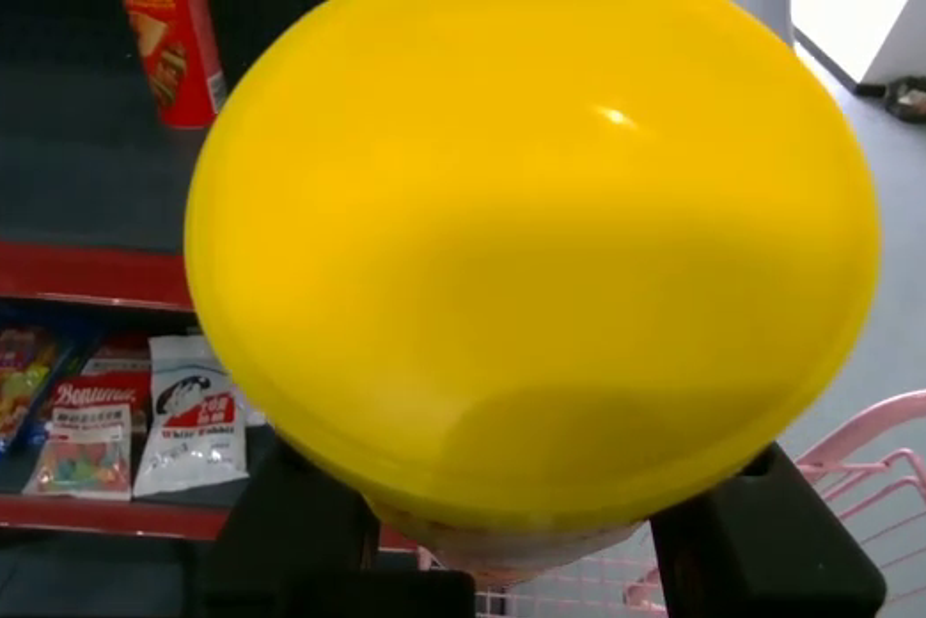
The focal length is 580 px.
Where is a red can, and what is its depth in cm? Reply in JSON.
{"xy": [185, 55], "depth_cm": 48.4}
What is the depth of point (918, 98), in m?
2.892
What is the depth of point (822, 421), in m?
1.560
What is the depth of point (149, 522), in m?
0.721
